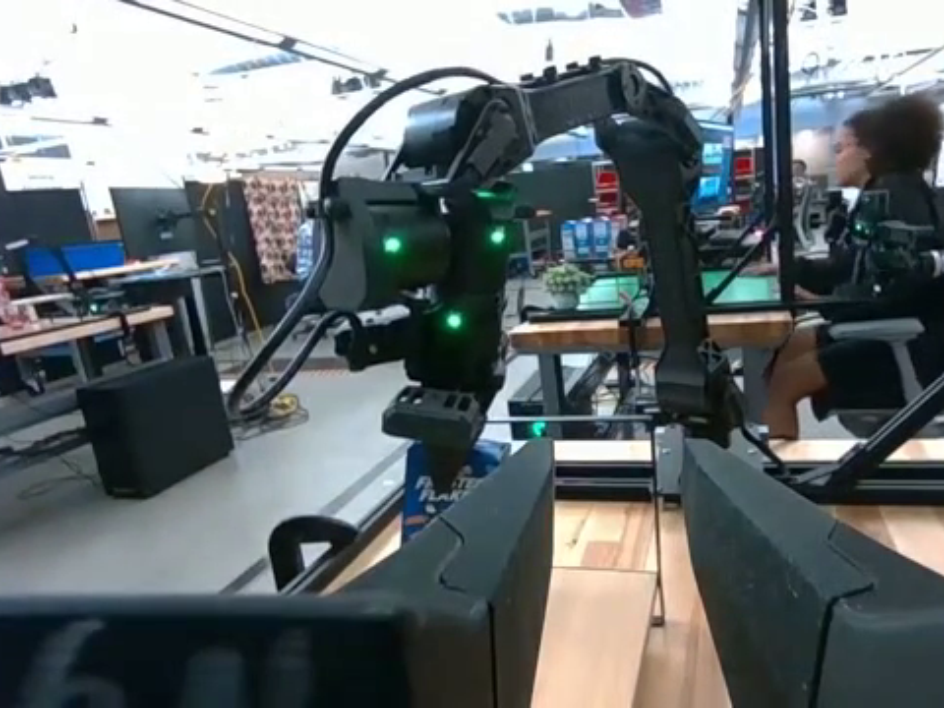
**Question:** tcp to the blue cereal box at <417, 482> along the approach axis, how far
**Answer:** approx. 285 millimetres

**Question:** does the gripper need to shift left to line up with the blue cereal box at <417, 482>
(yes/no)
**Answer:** yes

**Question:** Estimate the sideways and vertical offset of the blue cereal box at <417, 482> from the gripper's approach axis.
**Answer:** left 114 millimetres, down 173 millimetres

